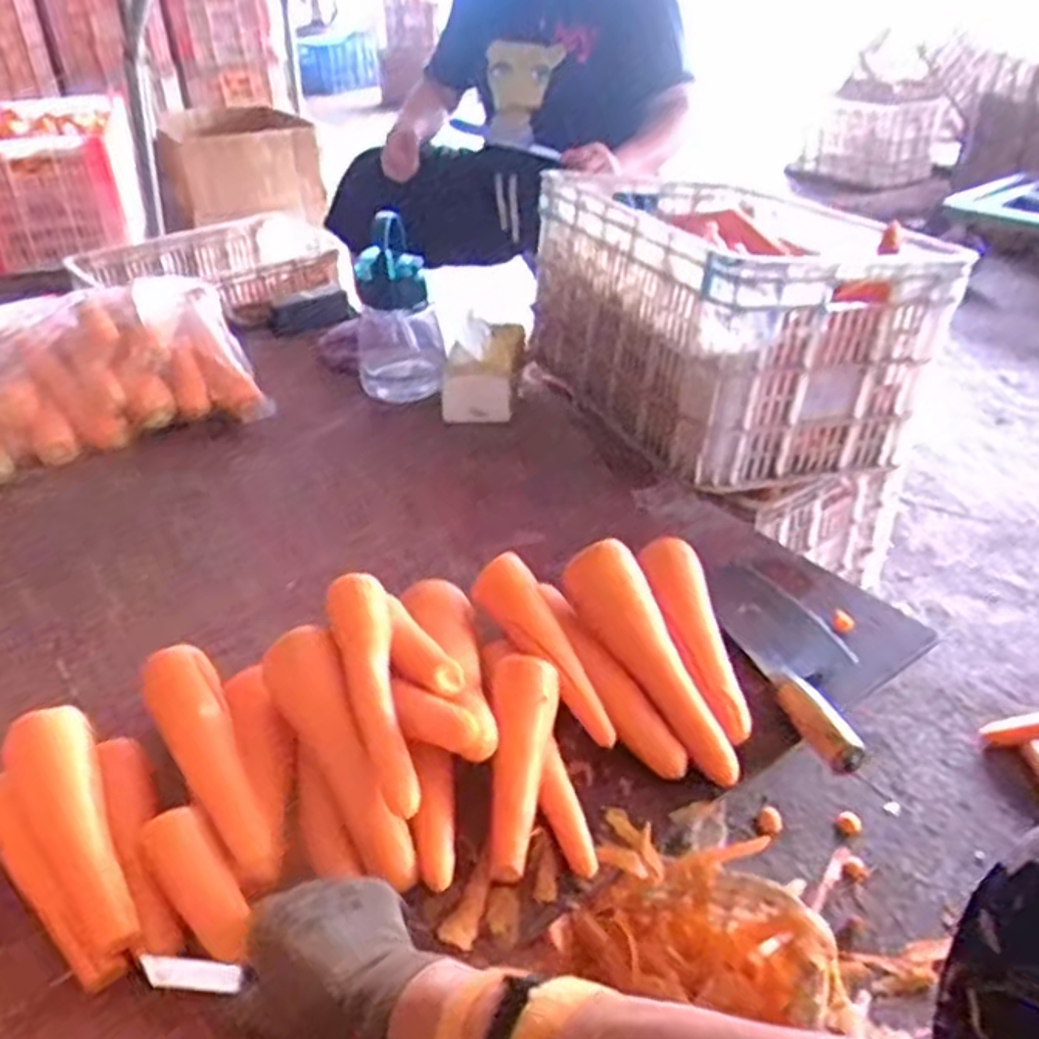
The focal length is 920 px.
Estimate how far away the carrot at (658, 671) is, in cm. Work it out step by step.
Endpoints: (583, 550), (733, 785)
Actual size ~ 22.0 cm
Size in the image = sqrt((733 - 583)**2 + (785 - 550)**2) = 279 px
Depth = focal length * actual size / size in the image = 920 * 22.0 / 279 = 72.5 cm
